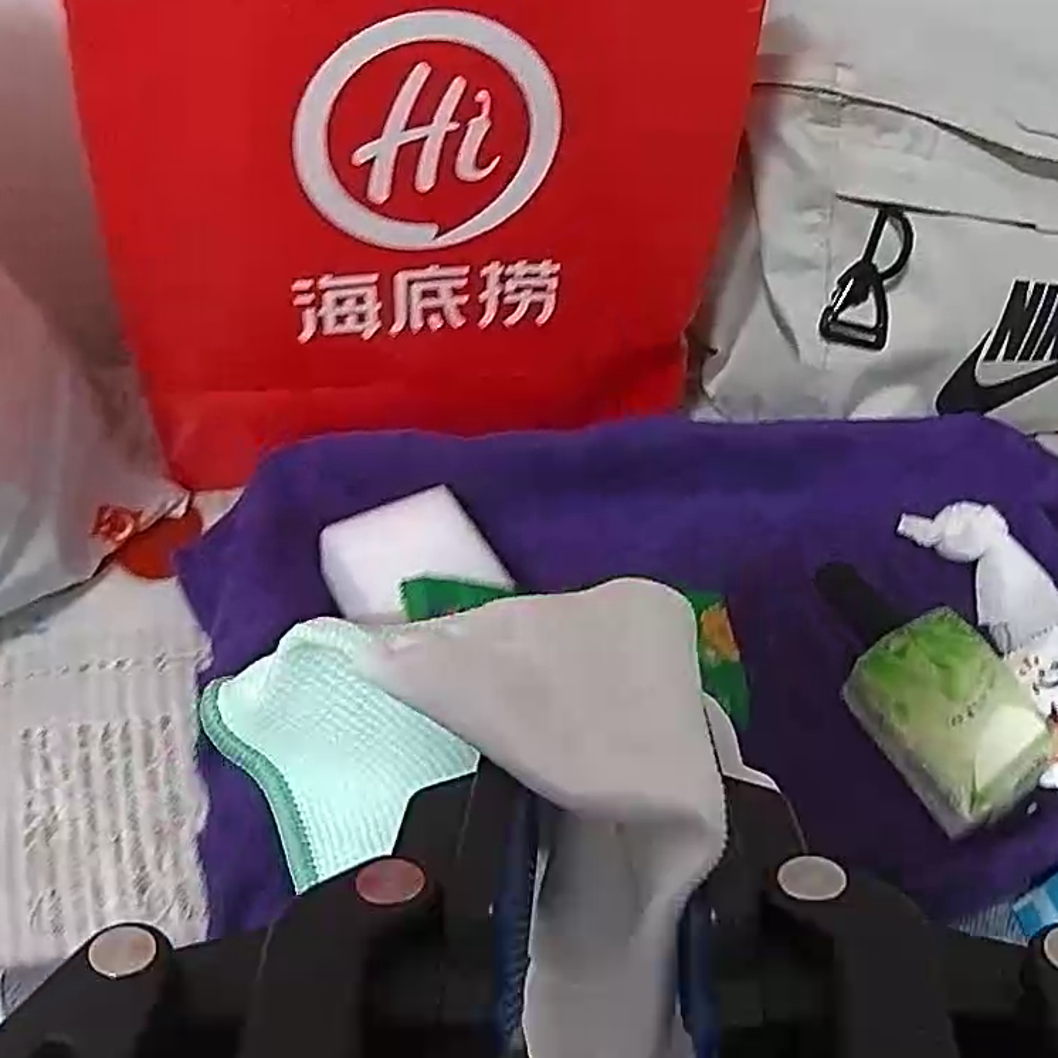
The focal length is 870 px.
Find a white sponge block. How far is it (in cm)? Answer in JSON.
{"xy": [421, 533], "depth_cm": 30.0}
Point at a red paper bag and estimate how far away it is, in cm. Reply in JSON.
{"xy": [413, 53], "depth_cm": 23.6}
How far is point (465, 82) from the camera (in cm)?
24.8
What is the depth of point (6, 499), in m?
0.25
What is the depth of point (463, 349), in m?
0.33
